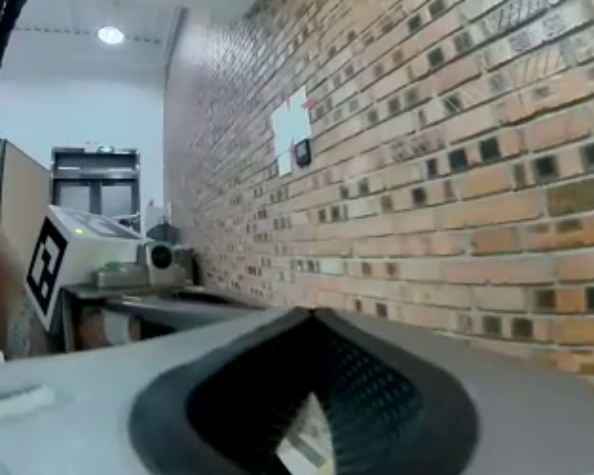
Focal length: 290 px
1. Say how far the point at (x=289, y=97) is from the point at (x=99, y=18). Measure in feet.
18.6 ft
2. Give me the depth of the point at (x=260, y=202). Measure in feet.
4.7 ft
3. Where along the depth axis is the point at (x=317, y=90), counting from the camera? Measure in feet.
3.1 ft
